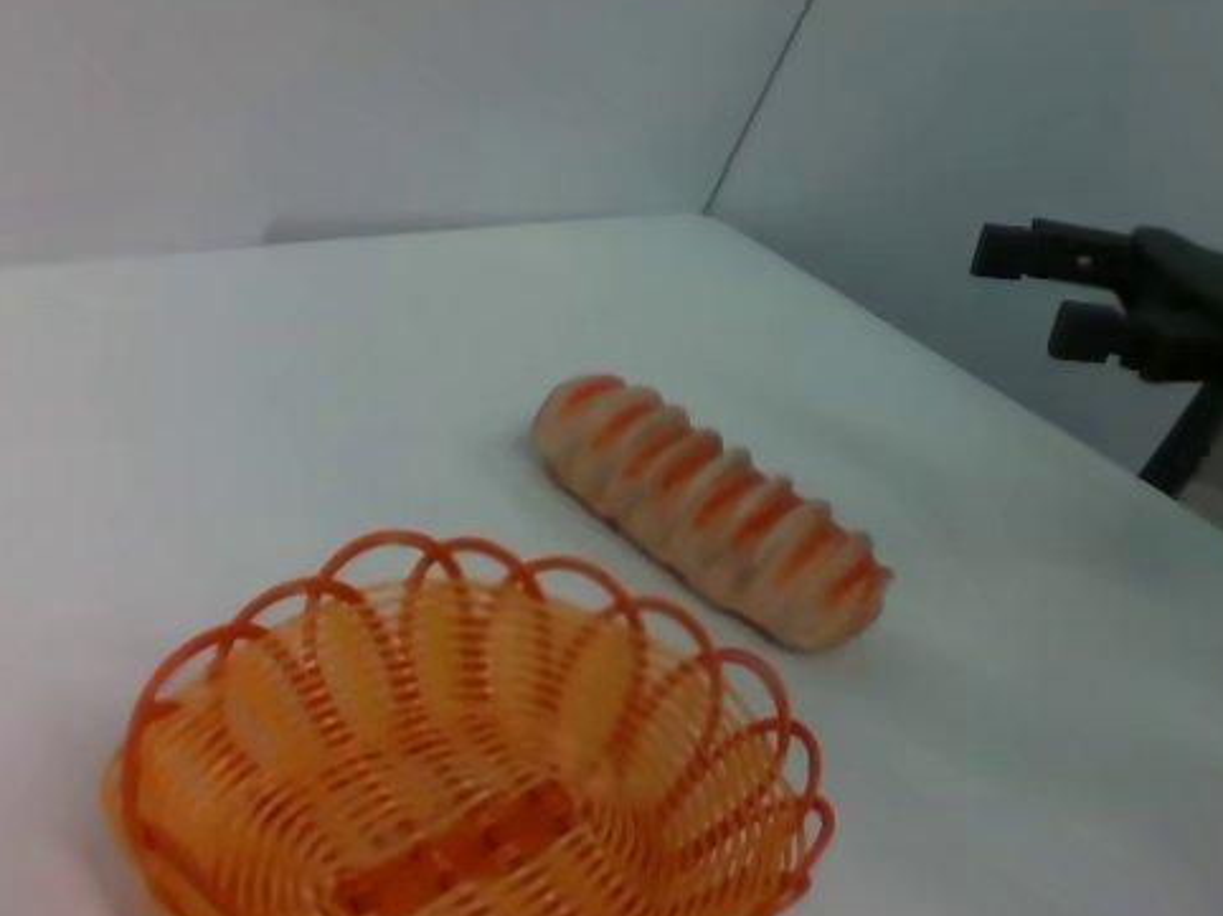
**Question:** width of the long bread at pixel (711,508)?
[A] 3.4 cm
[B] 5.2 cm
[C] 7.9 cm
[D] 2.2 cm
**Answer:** [B] 5.2 cm

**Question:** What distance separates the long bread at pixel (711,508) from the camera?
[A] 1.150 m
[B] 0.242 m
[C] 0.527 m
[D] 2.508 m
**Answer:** [C] 0.527 m

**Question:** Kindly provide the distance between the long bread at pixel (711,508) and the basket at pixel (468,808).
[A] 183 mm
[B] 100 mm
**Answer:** [A] 183 mm

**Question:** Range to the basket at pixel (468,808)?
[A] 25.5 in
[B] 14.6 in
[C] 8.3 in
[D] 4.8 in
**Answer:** [B] 14.6 in

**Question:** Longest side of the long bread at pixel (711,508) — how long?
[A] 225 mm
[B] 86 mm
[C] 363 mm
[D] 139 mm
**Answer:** [D] 139 mm

